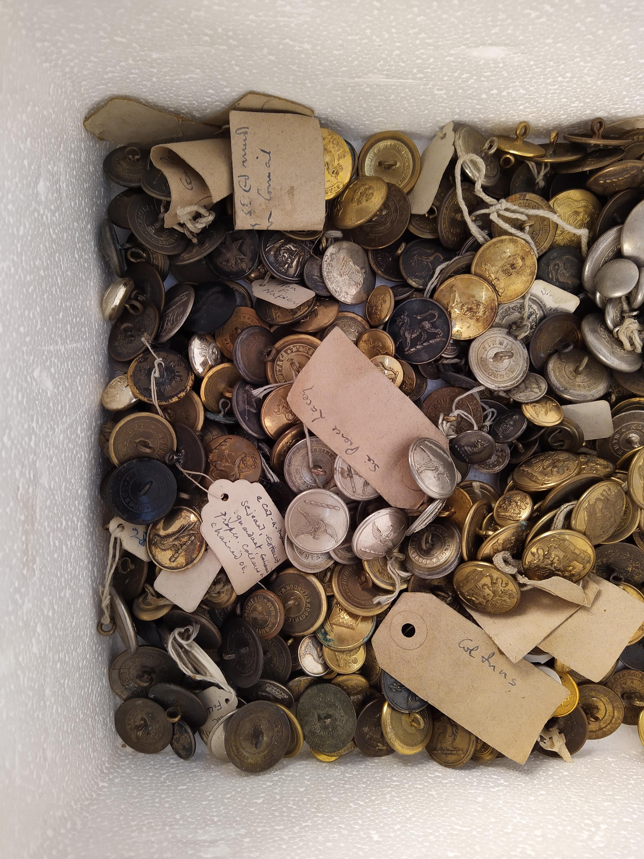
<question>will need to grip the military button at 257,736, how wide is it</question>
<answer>approximately 2.5 cm</answer>
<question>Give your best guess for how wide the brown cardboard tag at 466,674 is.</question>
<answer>approximately 3.1 cm</answer>
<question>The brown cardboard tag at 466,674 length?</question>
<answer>approximately 6.7 cm</answer>
